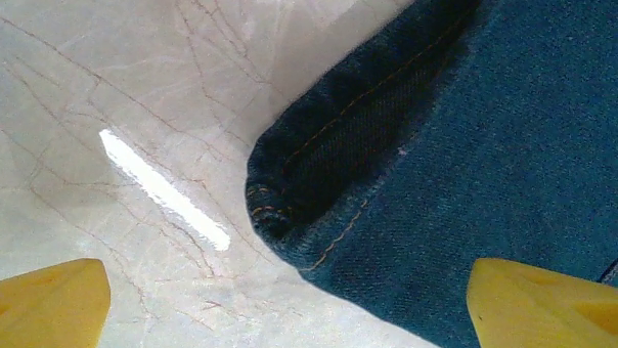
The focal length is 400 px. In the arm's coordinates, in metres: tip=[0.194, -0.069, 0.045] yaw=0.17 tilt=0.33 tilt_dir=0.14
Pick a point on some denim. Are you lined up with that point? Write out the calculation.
Denim: pixel (455, 144)
Spot straight below the gripper: (253, 206)
Offset right in the image: about 0.064 m
Offset up in the image: about 0.012 m
Image right, in the arm's axes = (cos(yaw), sin(yaw)) = (cos(0.17), sin(0.17)) = (0.986, 0.169)
Image up, in the arm's axes = (-sin(yaw), cos(yaw)) = (-0.169, 0.986)
Move = offset right * image right + offset up * image up = 0.064 * (0.986, 0.169) + 0.012 * (-0.169, 0.986) = (0.061, 0.023) m
Target = tip + move = (0.194, -0.069) + (0.061, 0.023) = (0.255, -0.046) m
Length of the move = sqrt(0.061^2 + 0.023^2) = 0.065 m
Lined up (within 0.02 m)? 0.065 >= 0.02, so no
